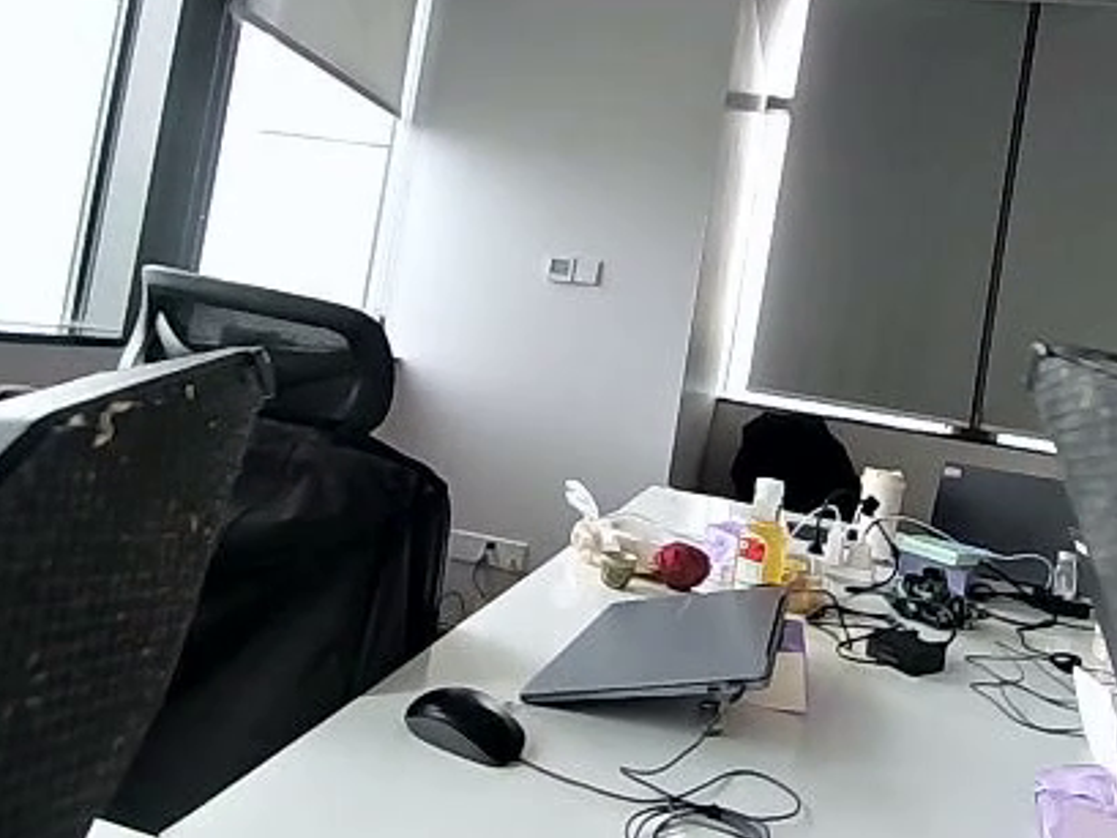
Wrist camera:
<question>If the closed laptop and the mouse are sorted by x with reverse=True, which ends up last, the closed laptop or the mouse?</question>
<answer>The mouse.</answer>
<question>Suppose each object is pasted where the other one was. Is the mouse now to the right or left of the closed laptop?</question>
<answer>Right.</answer>
